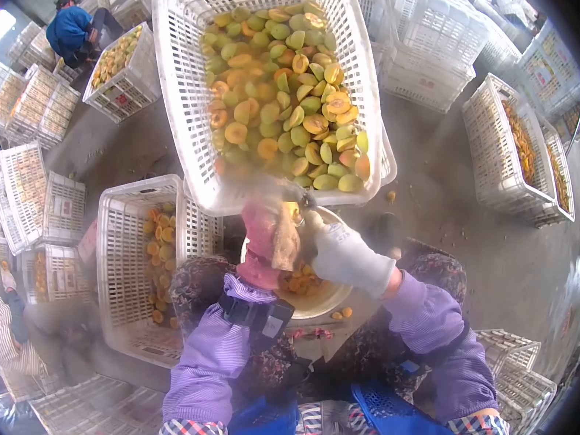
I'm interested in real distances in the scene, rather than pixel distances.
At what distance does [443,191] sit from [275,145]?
689 mm

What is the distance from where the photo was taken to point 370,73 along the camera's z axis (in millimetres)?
300

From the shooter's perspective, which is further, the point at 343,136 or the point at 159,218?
the point at 159,218

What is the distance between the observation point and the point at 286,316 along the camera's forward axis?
0.920 feet

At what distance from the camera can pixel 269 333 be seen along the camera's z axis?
0.27 m

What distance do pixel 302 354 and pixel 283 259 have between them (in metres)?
0.60

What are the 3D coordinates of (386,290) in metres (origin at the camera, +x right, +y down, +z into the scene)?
(0.116, 0.086, 0.241)

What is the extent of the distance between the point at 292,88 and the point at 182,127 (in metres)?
0.26

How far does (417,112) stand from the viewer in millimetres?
802

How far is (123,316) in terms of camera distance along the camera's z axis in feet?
1.80

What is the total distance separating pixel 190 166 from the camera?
0.38m

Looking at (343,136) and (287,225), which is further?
(343,136)

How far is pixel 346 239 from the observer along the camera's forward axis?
276 mm

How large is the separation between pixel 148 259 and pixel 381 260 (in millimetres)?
794

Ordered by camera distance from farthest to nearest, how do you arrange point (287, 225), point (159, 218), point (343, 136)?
point (159, 218), point (343, 136), point (287, 225)

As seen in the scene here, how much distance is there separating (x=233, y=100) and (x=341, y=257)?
42.2 cm

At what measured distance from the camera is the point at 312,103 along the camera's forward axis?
1.405 feet

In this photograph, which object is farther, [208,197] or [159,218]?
[159,218]

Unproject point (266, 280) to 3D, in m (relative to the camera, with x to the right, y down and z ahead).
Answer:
(-0.030, 0.081, 0.279)

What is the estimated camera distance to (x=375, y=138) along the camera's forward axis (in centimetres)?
36.0

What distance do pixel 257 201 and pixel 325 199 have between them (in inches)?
6.50

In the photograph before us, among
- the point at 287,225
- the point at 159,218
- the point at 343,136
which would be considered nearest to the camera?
the point at 287,225

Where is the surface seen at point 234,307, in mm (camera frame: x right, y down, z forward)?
(-70, 117, 270)
